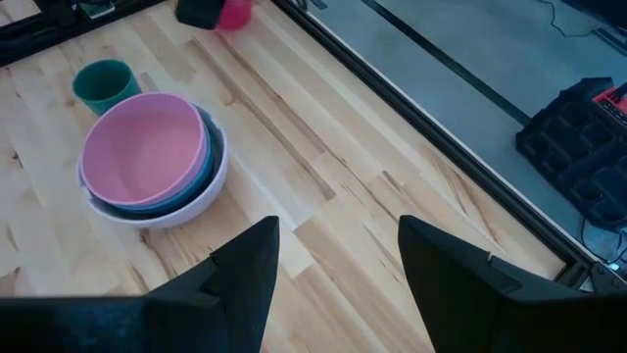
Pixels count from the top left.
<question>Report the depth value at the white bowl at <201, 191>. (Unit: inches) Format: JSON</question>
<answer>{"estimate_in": 15.4}</answer>
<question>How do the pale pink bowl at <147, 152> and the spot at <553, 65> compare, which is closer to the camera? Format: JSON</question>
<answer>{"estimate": "pale pink bowl at <147, 152>"}</answer>
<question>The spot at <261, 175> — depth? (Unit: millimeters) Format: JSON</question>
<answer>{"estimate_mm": 493}</answer>
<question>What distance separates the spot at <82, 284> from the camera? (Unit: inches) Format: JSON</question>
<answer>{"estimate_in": 16.3}</answer>
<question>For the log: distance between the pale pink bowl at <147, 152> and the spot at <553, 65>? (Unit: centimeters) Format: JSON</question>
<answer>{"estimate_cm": 216.7}</answer>
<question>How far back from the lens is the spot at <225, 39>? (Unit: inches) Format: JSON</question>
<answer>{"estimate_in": 24.6}</answer>
